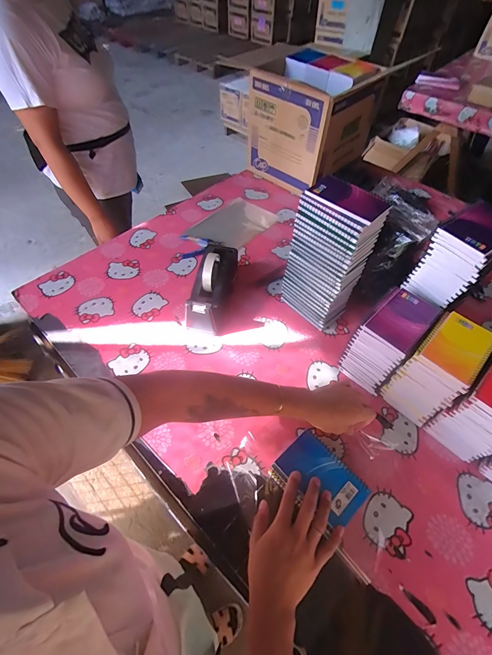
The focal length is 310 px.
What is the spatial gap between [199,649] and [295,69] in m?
1.506

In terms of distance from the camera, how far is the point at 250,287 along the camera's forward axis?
2.616 ft

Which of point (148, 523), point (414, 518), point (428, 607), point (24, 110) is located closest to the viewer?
point (428, 607)

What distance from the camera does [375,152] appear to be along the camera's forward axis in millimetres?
2346

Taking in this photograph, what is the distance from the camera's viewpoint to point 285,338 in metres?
0.704

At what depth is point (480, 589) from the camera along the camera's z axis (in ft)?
1.483

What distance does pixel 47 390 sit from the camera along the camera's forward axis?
0.857 feet

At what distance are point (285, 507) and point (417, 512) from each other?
9.57 inches

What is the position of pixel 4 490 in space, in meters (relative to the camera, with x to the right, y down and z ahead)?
(-0.157, 0.106, 0.199)

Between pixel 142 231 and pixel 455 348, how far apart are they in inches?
32.67

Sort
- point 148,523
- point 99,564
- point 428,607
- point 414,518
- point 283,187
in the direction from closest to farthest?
point 99,564 < point 428,607 < point 414,518 < point 283,187 < point 148,523

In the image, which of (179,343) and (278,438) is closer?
(278,438)

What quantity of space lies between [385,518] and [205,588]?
955 mm

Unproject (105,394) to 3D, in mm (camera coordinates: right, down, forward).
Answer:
(-138, 66, 301)

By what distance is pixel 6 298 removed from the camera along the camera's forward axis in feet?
6.462

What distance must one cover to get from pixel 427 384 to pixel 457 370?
53 mm

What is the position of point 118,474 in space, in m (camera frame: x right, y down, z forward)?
(-0.564, 0.650, 1.352)

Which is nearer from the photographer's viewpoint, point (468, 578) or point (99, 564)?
point (99, 564)

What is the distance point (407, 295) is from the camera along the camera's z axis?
575 millimetres

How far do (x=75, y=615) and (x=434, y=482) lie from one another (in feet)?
1.862

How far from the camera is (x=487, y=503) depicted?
0.517 meters

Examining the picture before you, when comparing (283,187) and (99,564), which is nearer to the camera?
(99,564)

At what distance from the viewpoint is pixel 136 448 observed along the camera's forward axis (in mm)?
554
